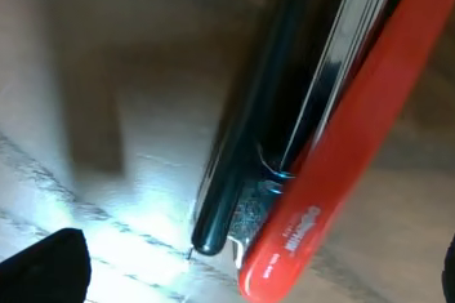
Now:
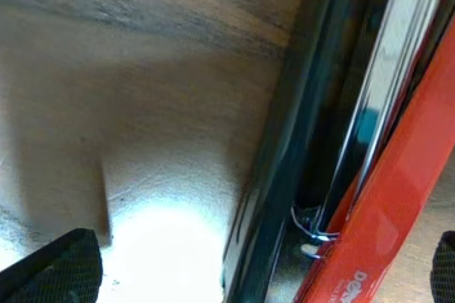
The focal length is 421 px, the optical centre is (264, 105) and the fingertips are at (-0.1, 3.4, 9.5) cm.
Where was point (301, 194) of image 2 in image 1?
[269, 138]
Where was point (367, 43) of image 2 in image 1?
[335, 6]
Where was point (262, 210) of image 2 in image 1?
[230, 148]
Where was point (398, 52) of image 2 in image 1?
[359, 15]
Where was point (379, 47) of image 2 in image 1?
[342, 10]
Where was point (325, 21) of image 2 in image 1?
out of view
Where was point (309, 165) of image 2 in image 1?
[276, 114]
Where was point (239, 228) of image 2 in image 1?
[211, 169]
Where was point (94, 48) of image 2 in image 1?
out of view
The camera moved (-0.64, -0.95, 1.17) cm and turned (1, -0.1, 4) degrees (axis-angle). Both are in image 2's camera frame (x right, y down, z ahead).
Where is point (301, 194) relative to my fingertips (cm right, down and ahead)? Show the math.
Same point in image 1: (269, 138)
Lens distortion: small
With the camera's turn undone = (269, 138) rotated by (-1, 0.1, -4) degrees = (272, 145)
Shift in y = 145 - 194 = -49 px
Pixels from centre = 145 - 105 = 40 px
Depth = (focal length * move down - pixels from centre * move ahead) / shift = (421 * (-0.95) - 40 * 1.17) / (-49) = (-399.95 - 46.8) / (-49) = -446.75 / (-49) = 9.1 cm
Right of the camera = (x - centre x) * depth / focal length = (301 - 264) * 9.1 / 421 = 0.8 cm
Down from the camera = (y - centre y) * depth / focal length = (194 - 105) * 9.1 / 421 = 1.9 cm
From the fingertips = (right, down, depth) - fingertips = (0.8, 1.9, 9.1) - (-0.1, 3.4, 9.5) = (0.9, -1.5, -0.4) cm
Would the fingertips close on that exact spot? maybe
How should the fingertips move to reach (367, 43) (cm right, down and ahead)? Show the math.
Same point in image 1: (335, 6)
Lens distortion: small
With the camera's turn undone = (335, 6) rotated by (-1, 0.1, -4) degrees = (329, 9)
Shift in x = 329 - 367 = -38 px
Pixels from centre = 329 - 264 = 65 px
Depth = (focal length * move right - pixels from centre * move ahead) / shift = (421 * (-0.64) - 65 * 1.17) / (-38) = (-269.44 - 76.05) / (-38) = -345.49 / (-38) = 9.1 cm
Right of the camera = (x - centre x) * depth / focal length = (367 - 264) * 9.1 / 421 = 2.2 cm
Down from the camera = (y - centre y) * depth / focal length = (43 - 105) * 9.1 / 421 = -1.3 cm
From the fingertips = (right, down, depth) - fingertips = (2.2, -1.3, 9.1) - (-0.1, 3.4, 9.5) = (2.3, -4.7, -0.4) cm
Would the fingertips close on that exact spot? no
